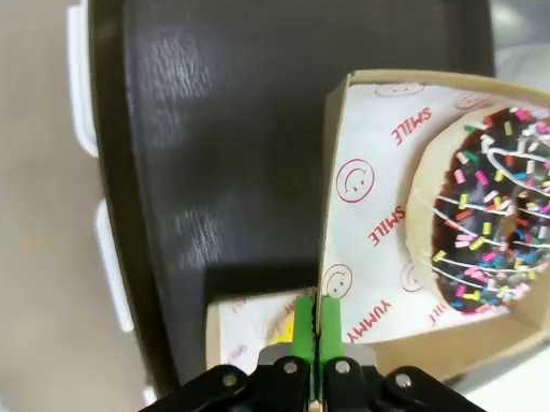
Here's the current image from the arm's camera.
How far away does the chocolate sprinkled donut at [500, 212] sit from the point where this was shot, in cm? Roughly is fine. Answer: ~12 centimetres
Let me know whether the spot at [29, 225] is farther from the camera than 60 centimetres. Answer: no
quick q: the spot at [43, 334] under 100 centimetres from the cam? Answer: yes
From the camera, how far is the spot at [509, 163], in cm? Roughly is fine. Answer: ~12 centimetres
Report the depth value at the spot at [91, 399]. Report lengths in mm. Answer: ~460 millimetres
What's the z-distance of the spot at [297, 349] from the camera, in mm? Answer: ~113 millimetres
